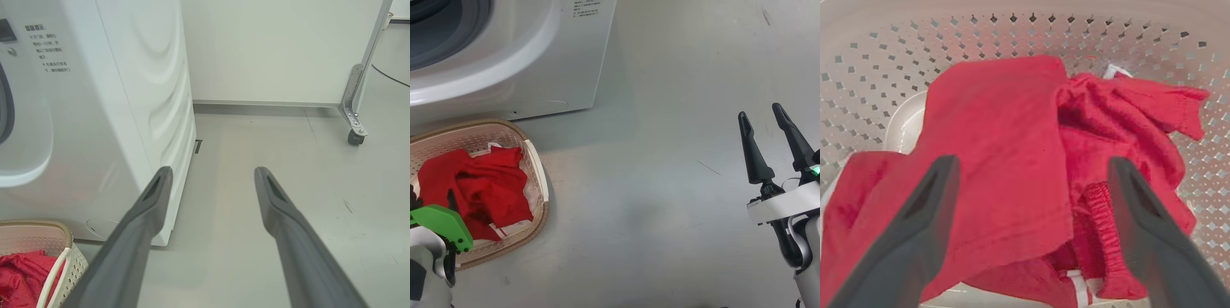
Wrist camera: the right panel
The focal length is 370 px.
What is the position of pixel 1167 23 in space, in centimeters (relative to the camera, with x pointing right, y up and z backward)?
(8.4, 7.6, -21.1)

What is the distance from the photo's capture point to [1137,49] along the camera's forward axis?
24.2 centimetres

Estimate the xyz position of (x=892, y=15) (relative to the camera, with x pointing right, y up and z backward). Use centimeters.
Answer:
(-7.6, 7.9, -21.1)

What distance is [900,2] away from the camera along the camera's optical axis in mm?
202

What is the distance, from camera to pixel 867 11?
0.203 meters

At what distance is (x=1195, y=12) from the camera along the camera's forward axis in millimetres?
196

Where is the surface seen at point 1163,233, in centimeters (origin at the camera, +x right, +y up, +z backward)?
(2.9, -1.7, -7.8)

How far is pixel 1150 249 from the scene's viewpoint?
3.05 inches

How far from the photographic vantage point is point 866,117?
0.853 feet

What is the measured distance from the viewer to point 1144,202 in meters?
0.087

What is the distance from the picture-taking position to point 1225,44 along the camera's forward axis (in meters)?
0.198

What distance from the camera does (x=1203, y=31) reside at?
0.202 metres
